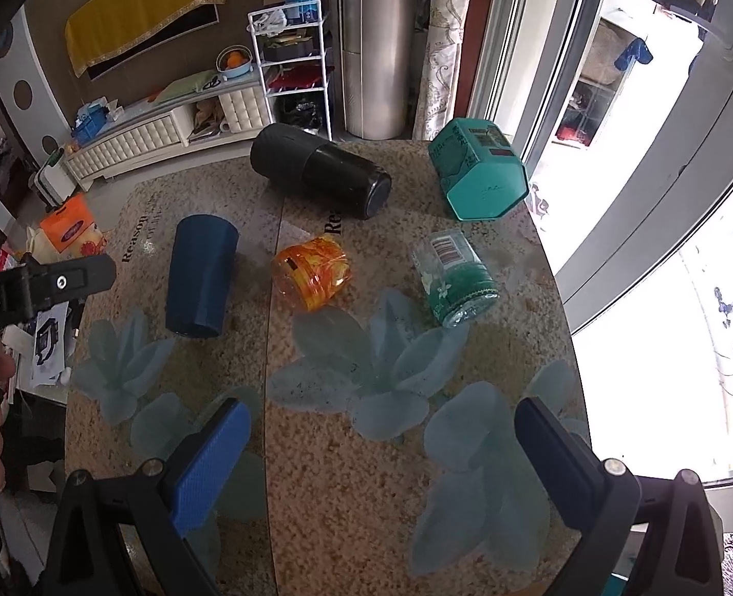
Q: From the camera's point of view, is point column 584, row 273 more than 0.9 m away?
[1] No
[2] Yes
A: 1
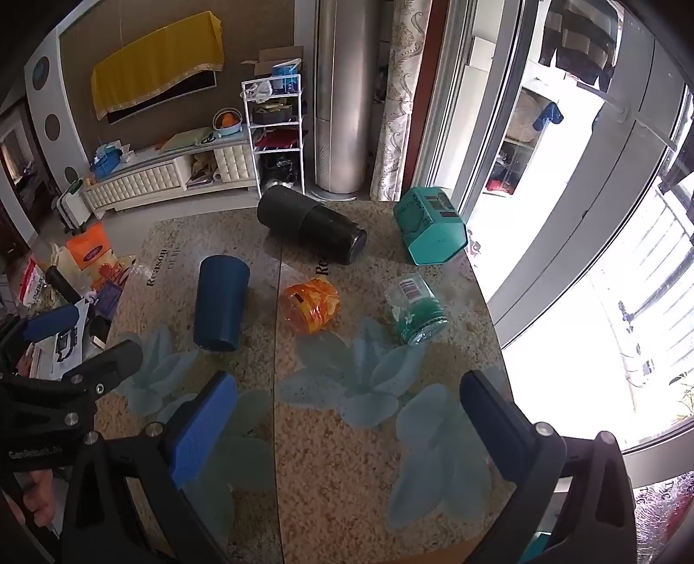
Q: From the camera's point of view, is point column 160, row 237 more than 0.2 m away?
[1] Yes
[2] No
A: 1
